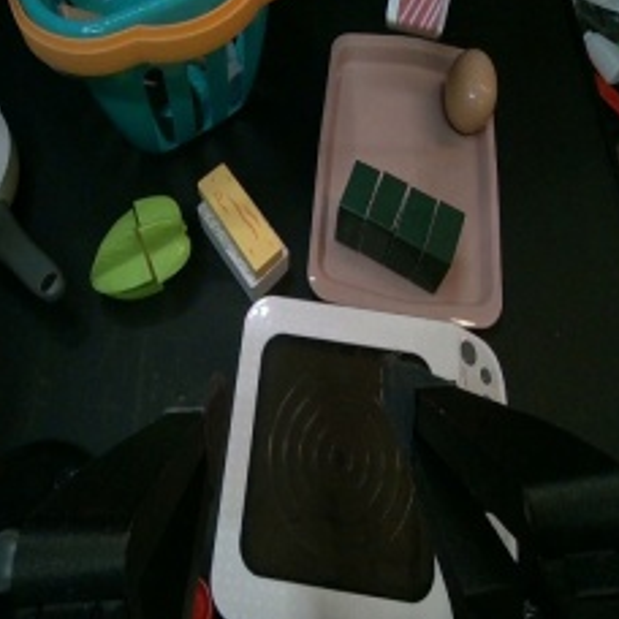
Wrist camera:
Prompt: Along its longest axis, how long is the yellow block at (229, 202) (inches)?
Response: 3in

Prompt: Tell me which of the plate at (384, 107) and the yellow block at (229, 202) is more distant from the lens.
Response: the plate

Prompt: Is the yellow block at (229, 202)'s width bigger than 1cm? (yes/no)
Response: yes

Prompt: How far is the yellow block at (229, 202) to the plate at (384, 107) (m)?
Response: 0.16m

